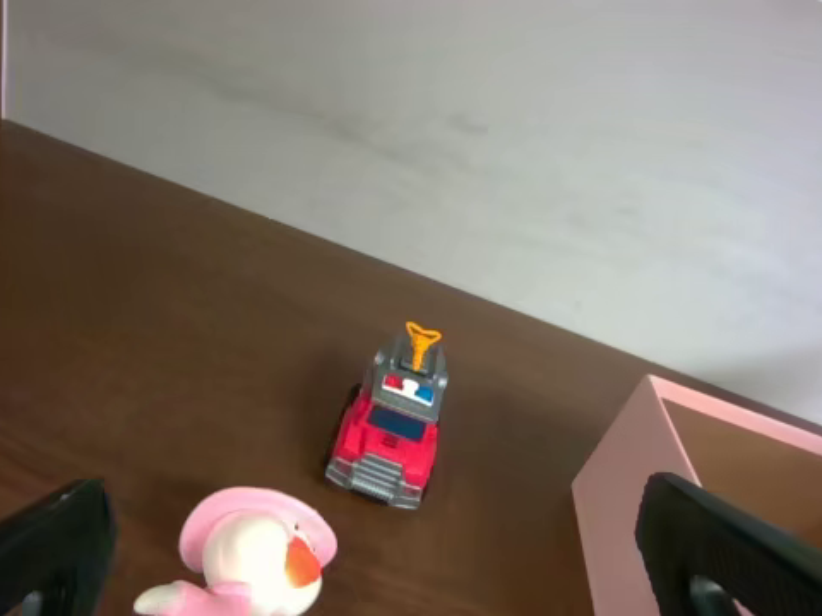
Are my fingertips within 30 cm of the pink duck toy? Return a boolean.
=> true
